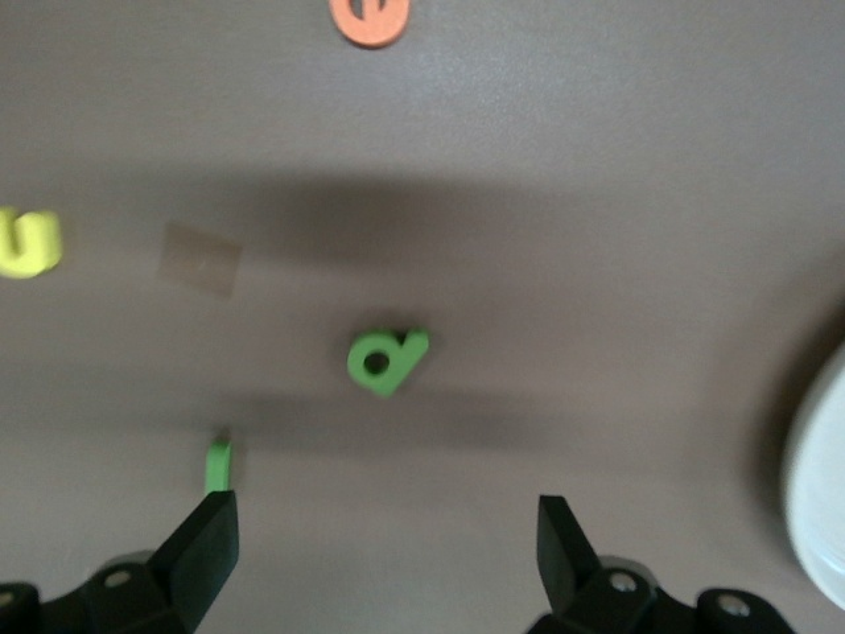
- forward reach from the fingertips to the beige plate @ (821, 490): 6.1 centimetres
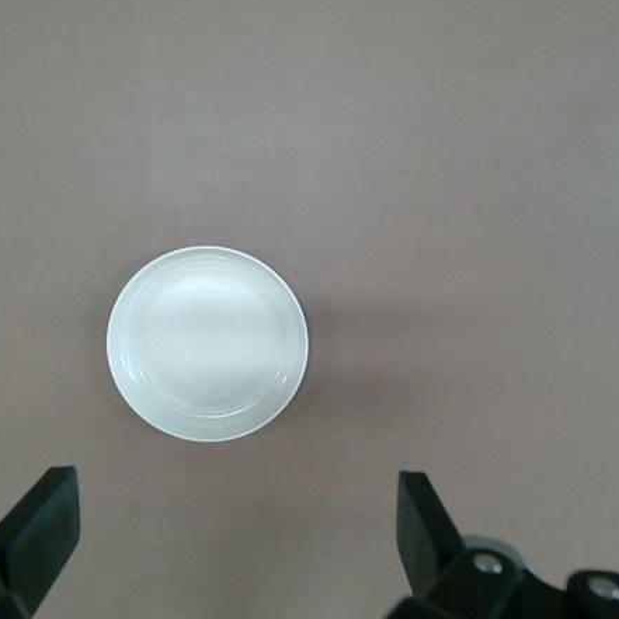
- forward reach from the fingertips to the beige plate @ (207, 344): 39.3 centimetres
